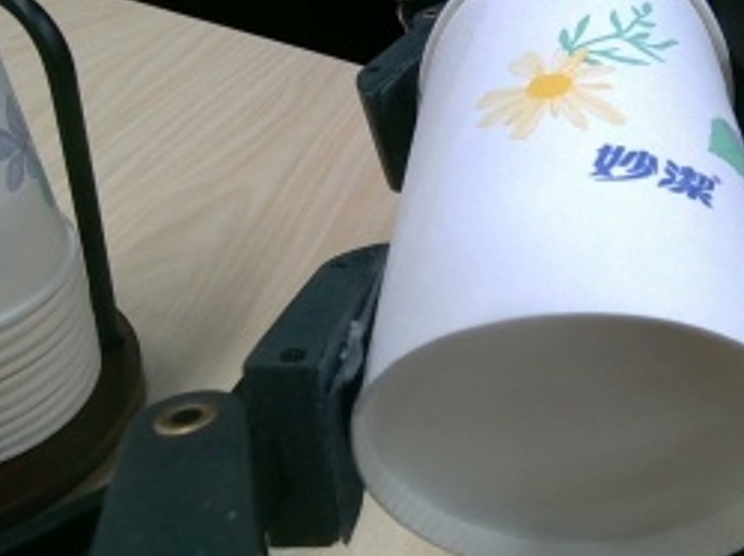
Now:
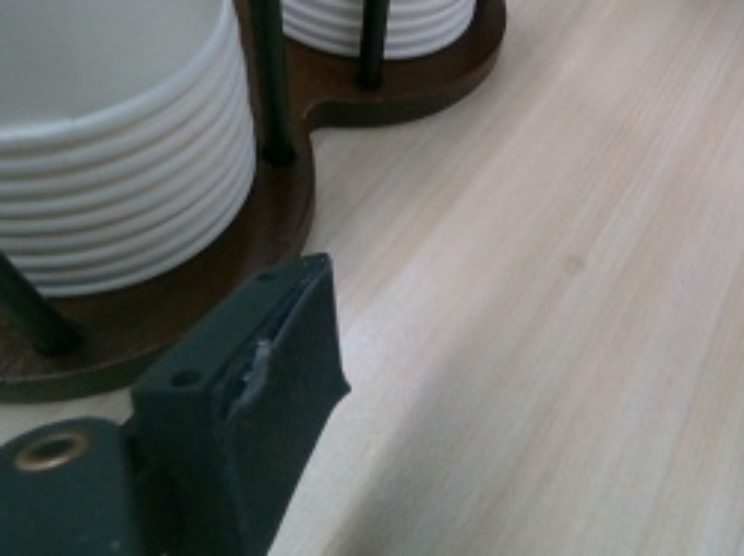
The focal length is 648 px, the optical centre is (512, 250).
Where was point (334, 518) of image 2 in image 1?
out of view
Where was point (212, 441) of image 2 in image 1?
on the gripper
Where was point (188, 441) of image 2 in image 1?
on the gripper
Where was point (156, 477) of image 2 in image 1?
on the gripper
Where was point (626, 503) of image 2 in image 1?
out of view
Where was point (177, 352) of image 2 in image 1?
on the gripper
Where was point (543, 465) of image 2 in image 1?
out of view
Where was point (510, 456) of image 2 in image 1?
out of view
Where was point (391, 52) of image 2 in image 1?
out of view
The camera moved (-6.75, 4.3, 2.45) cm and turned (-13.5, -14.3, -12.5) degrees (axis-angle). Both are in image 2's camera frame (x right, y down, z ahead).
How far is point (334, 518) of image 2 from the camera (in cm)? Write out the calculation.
Same point in image 1: out of view, so can't triangulate
Estimated depth ≈ 13.1 cm
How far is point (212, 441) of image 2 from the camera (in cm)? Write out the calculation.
Same point in image 1: it moves with the camera, so can't triangulate
Estimated depth ≈ 6.4 cm
